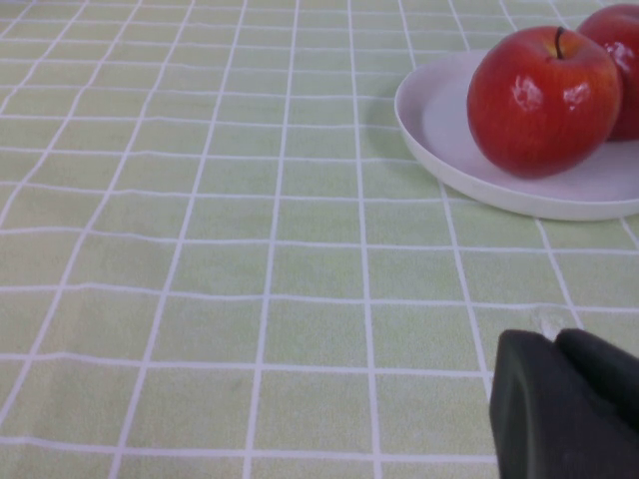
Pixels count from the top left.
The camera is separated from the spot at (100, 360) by 10.3 in.
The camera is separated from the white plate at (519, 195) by 12.6 in.
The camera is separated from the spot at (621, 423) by 3.0 in.
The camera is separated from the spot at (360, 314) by 11.0 in.
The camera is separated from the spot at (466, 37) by 20.5 in.
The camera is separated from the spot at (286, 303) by 11.2 in.
